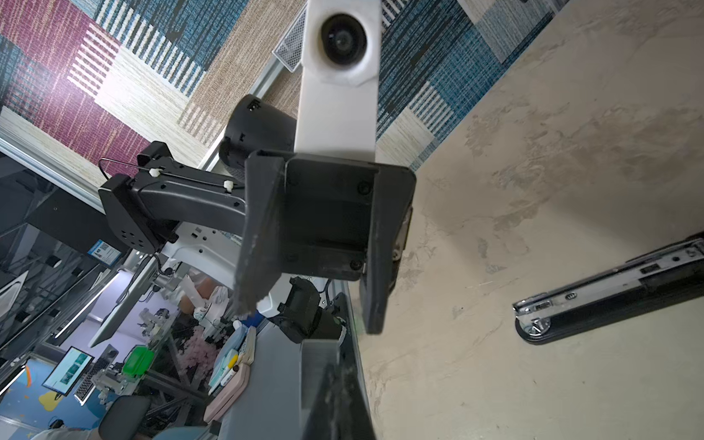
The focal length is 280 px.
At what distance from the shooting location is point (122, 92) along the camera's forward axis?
24.12 inches

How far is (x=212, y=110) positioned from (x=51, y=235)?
0.586m

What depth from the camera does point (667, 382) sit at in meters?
0.213

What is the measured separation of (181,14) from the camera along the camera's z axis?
0.570 meters

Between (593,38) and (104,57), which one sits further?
(104,57)

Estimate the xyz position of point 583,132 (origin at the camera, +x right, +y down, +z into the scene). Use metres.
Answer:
(0.304, -0.108, 0.388)

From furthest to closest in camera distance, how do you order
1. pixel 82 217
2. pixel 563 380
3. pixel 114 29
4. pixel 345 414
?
pixel 82 217
pixel 114 29
pixel 563 380
pixel 345 414

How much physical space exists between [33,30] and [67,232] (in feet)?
1.552

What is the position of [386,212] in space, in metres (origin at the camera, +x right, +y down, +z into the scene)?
(0.015, -0.003, 0.130)

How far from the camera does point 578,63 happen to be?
0.470 metres

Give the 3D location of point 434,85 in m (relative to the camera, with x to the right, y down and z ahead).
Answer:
(0.196, -0.304, 0.694)

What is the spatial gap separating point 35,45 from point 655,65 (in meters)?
1.064

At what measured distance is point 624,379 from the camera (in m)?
0.230

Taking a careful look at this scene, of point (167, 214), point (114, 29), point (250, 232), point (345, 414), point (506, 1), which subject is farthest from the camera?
point (506, 1)

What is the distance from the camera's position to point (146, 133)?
0.651 m

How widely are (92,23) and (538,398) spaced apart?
93.1 centimetres

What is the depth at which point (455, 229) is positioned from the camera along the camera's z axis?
18.62 inches

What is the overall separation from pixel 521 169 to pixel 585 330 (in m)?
0.238

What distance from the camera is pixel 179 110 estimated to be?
64.1 centimetres

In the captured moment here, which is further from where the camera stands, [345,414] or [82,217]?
[82,217]

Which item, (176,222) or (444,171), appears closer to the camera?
(176,222)

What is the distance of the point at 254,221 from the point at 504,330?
31.5 centimetres

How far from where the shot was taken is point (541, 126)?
455mm
